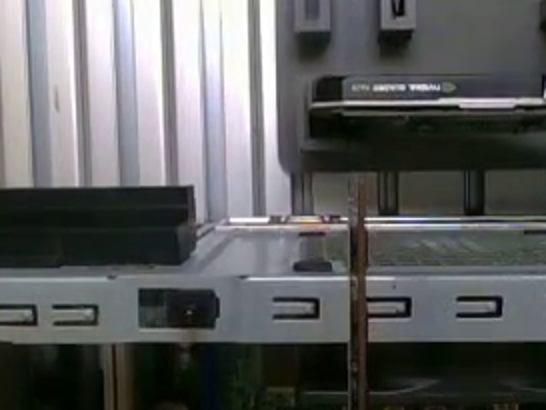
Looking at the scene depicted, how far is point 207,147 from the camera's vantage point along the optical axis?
0.357 m

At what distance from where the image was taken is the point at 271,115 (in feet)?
1.165

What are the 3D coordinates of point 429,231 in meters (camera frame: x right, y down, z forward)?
(0.059, 0.010, 0.298)

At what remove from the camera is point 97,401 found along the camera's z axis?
0.351 metres

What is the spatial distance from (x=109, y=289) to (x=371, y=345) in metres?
0.069

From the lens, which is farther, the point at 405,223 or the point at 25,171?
the point at 25,171

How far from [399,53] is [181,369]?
16.9cm

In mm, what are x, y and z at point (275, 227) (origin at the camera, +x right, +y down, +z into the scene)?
(1, 9, 325)

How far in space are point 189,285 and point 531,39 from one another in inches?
8.76

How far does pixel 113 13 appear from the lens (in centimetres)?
35.7

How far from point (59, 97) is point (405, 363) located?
220mm

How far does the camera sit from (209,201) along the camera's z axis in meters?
0.358

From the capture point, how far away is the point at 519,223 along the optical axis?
0.312 m

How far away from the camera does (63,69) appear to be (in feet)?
1.177

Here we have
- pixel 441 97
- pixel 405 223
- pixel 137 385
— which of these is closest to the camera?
pixel 441 97

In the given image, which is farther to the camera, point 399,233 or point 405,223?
point 405,223

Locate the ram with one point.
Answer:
(359, 313)

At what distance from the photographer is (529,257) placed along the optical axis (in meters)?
0.225
